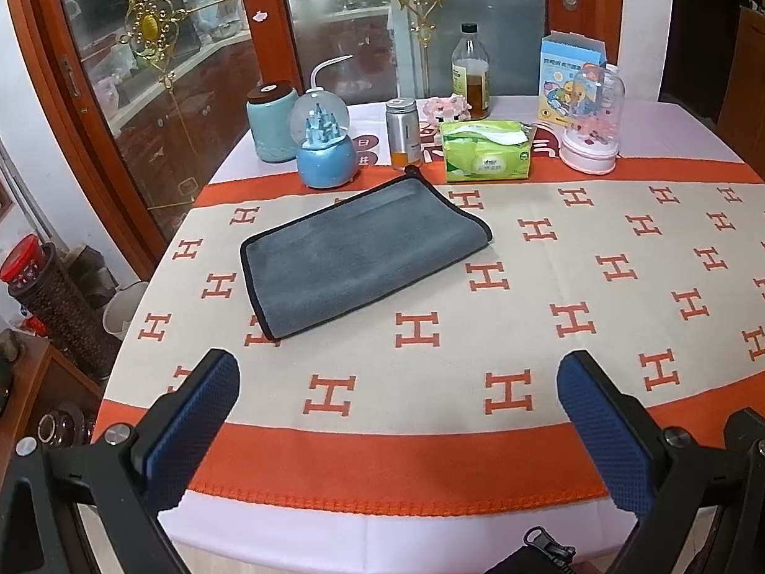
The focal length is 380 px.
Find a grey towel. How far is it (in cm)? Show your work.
Location: (362, 252)
Edge pixels: (248, 298), (455, 206)
Size in the image = √((455 - 248)² + (298 - 206)²) = 227 px
Physical size ≈ 29.7 cm
Distance = focal length × physical size / size in the image = 380 × 29.7 / 227 = 49.7 cm
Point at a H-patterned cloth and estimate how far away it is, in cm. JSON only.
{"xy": [613, 259], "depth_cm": 44.2}
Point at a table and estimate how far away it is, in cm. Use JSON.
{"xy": [520, 452], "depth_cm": 29.2}
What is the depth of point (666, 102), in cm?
80.0
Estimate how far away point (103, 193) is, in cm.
103.5
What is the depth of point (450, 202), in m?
0.557
